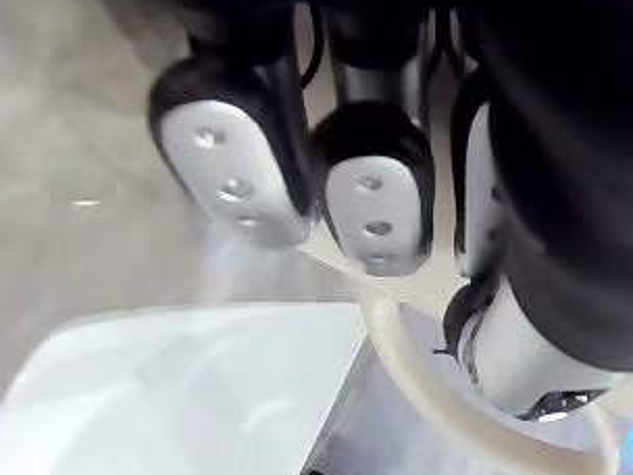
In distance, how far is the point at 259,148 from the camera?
98 millimetres

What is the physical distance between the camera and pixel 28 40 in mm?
141

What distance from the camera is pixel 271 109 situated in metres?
0.095

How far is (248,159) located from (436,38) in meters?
0.036

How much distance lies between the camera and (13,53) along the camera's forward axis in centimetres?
14.1

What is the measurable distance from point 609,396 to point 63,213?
0.148 metres

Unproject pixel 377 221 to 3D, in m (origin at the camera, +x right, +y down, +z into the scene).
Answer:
(0.010, -0.003, 0.108)

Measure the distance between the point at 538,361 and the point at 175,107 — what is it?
62 mm

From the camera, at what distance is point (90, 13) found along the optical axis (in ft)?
0.463

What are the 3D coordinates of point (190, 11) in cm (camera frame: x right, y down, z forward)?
(-1.5, -2.9, 9.0)

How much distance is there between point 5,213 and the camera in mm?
175

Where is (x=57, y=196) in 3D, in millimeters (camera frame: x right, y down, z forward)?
(-63, -10, 181)

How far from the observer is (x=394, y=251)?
0.369 ft

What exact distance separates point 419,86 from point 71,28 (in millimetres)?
75

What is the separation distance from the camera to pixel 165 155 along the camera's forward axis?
0.341 ft

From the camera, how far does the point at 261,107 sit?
94 mm
